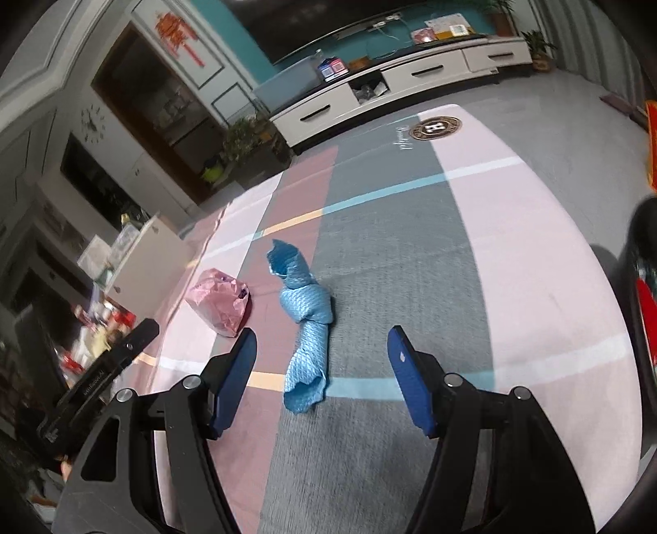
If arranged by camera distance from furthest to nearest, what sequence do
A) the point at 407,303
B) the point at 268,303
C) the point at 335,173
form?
the point at 335,173
the point at 268,303
the point at 407,303

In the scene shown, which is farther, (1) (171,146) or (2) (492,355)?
(1) (171,146)

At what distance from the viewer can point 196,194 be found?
2.712 m

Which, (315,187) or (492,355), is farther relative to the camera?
(315,187)

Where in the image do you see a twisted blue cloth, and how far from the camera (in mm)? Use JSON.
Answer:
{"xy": [306, 328], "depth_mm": 196}

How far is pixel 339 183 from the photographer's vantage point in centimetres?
33.9

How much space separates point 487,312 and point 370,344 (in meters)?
0.087

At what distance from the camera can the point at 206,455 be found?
47mm

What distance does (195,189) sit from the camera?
8.853ft

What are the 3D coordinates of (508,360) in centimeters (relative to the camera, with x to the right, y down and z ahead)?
(11.2, 5.7, 11.6)

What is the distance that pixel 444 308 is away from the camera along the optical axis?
16.3 cm

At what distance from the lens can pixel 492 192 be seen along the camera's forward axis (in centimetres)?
19.4

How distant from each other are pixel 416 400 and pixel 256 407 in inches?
6.45

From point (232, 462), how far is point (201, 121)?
3.740 meters

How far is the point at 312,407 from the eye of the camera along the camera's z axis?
0.548 feet

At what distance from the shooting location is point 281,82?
1413mm

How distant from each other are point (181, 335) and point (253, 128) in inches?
74.16

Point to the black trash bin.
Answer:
(640,287)

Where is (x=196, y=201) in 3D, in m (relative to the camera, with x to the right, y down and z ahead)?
(-1.551, -0.794, 2.688)
